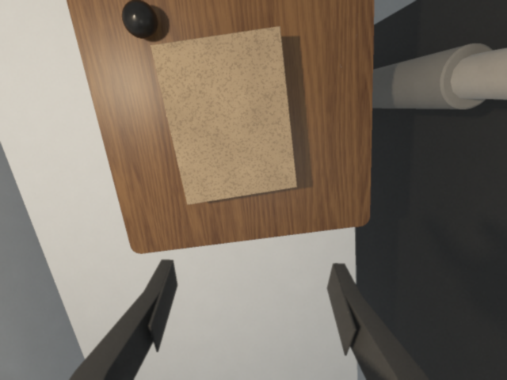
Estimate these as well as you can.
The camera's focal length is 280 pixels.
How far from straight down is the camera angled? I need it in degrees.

17

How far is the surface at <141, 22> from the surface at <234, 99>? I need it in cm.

14.3

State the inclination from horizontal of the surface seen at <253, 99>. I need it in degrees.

0

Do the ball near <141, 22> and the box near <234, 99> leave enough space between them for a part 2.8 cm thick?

no

